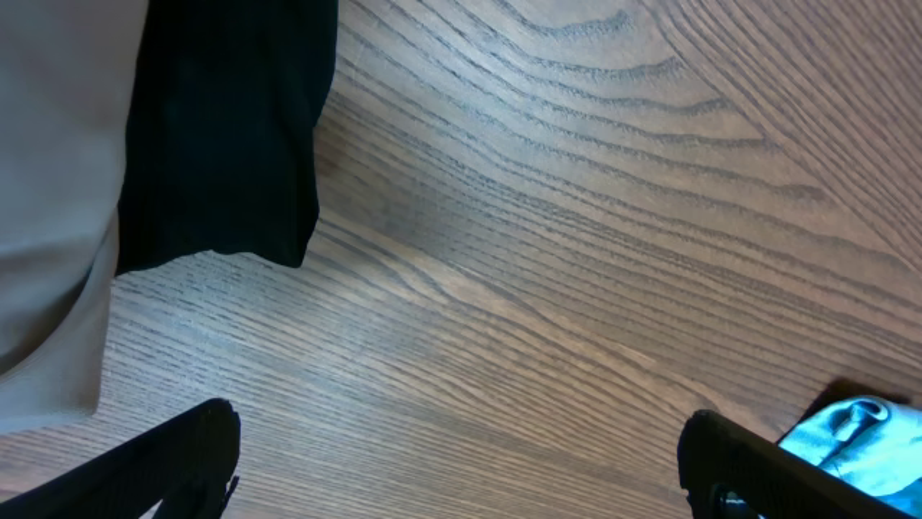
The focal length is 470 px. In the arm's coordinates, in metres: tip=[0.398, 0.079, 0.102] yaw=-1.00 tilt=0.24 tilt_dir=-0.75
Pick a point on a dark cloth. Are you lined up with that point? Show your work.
Dark cloth: pixel (238, 55)
Where the gripper would land: (399, 240)
Gap right in the picture ≈ -0.040 m
Gap up in the picture ≈ 0.069 m
Picture right, in the arm's axes = (cos(yaw), sin(yaw)) = (cos(-1.00), sin(-1.00)) = (0.540, -0.841)
Picture up, in the arm's axes = (-sin(yaw), cos(yaw)) = (0.841, 0.540)
Move = gap right × picture right + gap up × picture up = -0.040 × (0.540, -0.841) + 0.069 × (0.841, 0.540) = (0.036, 0.071) m
Target = tip + move = (0.398, 0.079) + (0.036, 0.071) = (0.434, 0.150) m
Length of the move = √(0.036² + 0.071²) = 0.080 m
Lined up (within 0.02 m)? 0.080 ≥ 0.02, so no
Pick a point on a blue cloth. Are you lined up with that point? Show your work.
Blue cloth: pixel (859, 438)
Where the gripper would land: (399, 240)
Gap right in the picture ≈ 0.275 m
Gap up in the picture ≈ -0.142 m
Picture right, in the arm's axes = (cos(yaw), sin(yaw)) = (cos(-1.00), sin(-1.00)) = (0.540, -0.841)
Picture up, in the arm's axes = (-sin(yaw), cos(yaw)) = (0.841, 0.540)
Move = gap right × picture right + gap up × picture up = 0.275 × (0.540, -0.841) + (-0.142) × (0.841, 0.540) = (0.029, -0.308) m
Target = tip + move = (0.398, 0.079) + (0.029, -0.308) = (0.427, -0.229) m
Length of the move = √(0.029² + (-0.308)²) = 0.309 m
Lined up (within 0.02 m)? 0.309 ≥ 0.02, so no
